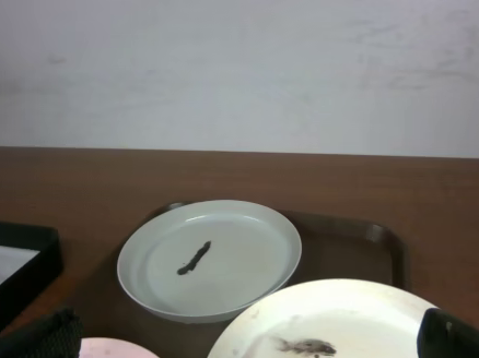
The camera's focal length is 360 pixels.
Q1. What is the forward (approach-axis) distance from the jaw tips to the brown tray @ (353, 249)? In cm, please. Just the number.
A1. 25.7

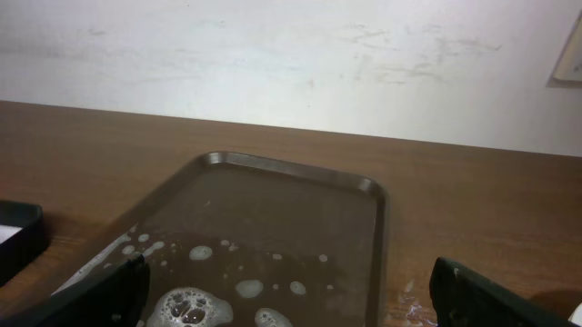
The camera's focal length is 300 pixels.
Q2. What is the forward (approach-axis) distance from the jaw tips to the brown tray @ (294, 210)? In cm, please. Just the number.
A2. 25.7

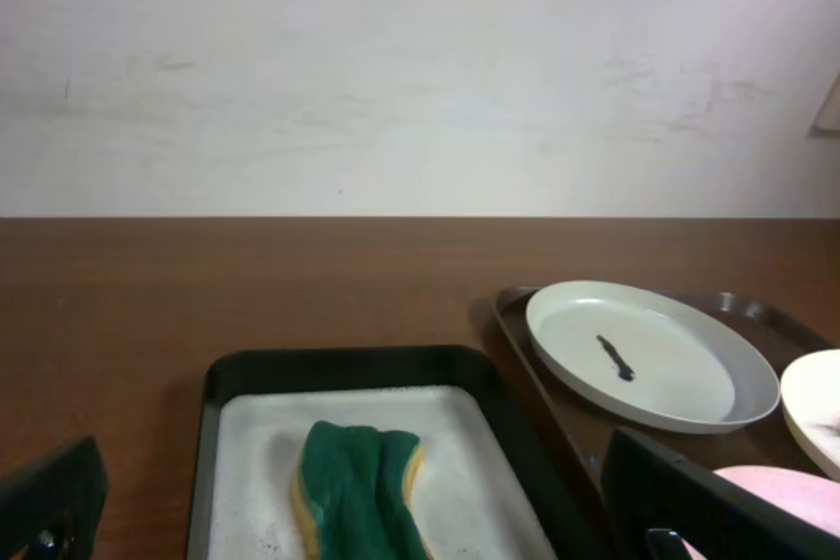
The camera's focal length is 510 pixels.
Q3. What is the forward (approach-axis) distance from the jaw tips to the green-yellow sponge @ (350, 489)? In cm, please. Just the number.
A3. 11.4

